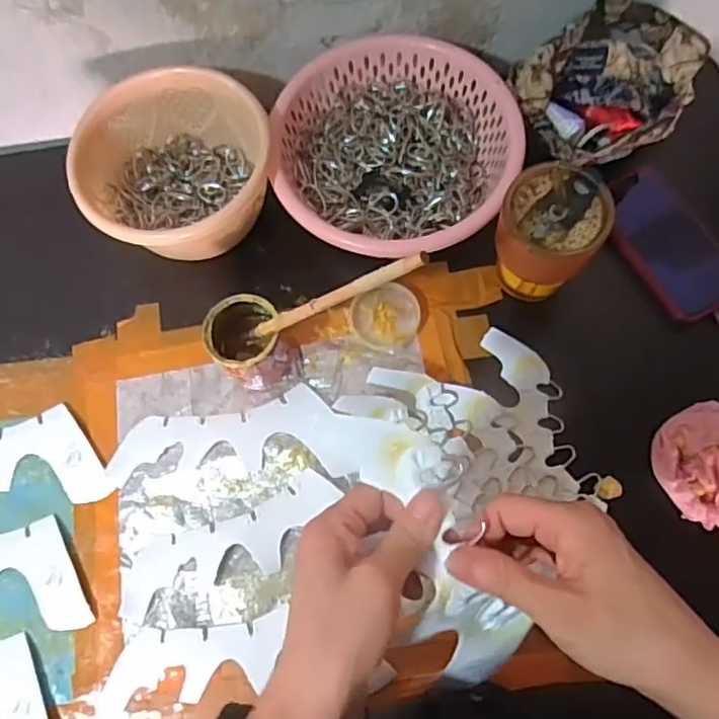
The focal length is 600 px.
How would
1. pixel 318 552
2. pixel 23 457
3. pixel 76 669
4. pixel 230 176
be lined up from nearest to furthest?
pixel 318 552
pixel 76 669
pixel 23 457
pixel 230 176

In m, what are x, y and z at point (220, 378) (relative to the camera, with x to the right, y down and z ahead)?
(-0.127, 0.017, 0.546)

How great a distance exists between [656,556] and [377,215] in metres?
0.42

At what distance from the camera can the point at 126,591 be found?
49.0 cm

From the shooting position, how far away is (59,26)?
52.1 centimetres

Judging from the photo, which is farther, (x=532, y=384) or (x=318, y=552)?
(x=532, y=384)

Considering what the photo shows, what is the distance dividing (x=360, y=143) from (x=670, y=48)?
275 mm

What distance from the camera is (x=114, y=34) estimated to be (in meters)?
0.53

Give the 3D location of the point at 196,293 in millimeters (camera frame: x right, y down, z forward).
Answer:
(-158, -65, 585)

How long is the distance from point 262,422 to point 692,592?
0.42m

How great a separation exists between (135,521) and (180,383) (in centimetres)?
12.4

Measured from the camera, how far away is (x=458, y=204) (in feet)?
1.83

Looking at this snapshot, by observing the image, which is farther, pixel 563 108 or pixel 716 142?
pixel 716 142

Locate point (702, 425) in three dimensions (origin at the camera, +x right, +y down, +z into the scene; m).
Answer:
(0.288, 0.056, 0.504)

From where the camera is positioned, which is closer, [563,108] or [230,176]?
[563,108]

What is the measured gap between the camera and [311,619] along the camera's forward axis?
27.3 cm

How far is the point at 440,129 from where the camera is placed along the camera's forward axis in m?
0.58

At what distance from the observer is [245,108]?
530mm

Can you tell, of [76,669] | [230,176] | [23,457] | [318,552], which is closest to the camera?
[318,552]

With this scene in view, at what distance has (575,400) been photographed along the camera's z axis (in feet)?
2.02

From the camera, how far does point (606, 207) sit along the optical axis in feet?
1.55

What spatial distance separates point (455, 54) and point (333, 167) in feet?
0.50

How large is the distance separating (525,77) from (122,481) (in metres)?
0.50
